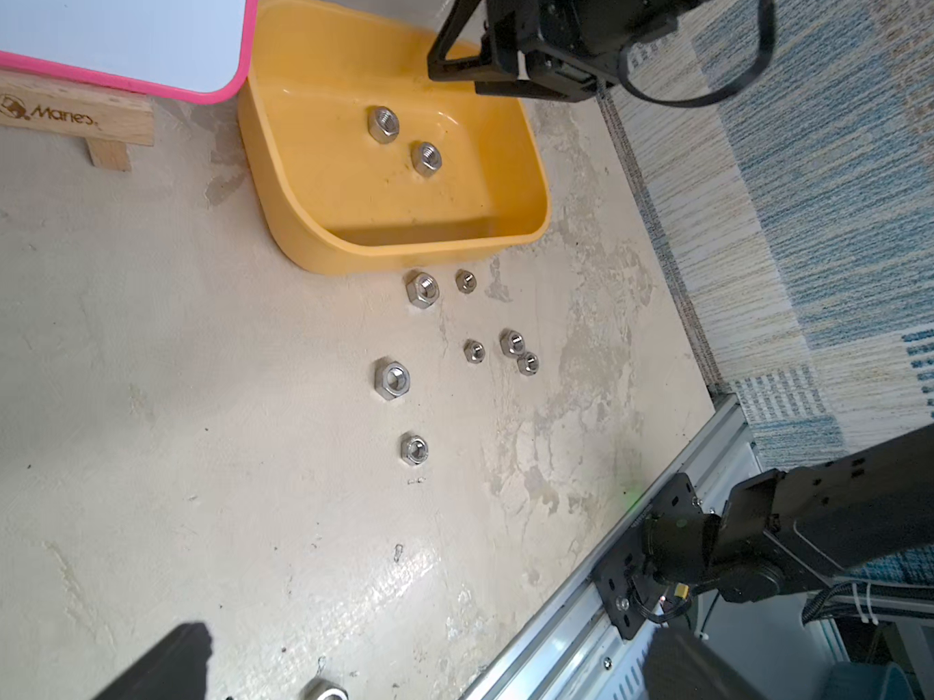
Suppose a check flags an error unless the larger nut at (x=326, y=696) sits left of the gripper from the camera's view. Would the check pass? yes
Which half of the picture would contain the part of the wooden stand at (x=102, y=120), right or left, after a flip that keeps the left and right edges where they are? left
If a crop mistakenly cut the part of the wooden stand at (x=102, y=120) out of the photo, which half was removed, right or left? left
